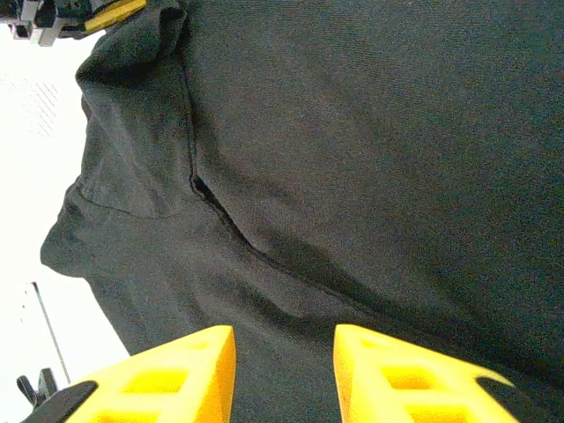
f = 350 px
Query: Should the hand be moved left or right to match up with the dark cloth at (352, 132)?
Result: right
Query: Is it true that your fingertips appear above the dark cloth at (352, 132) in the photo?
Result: no
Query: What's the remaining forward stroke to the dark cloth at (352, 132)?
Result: 6.6 cm
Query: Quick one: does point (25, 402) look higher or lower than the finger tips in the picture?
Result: lower
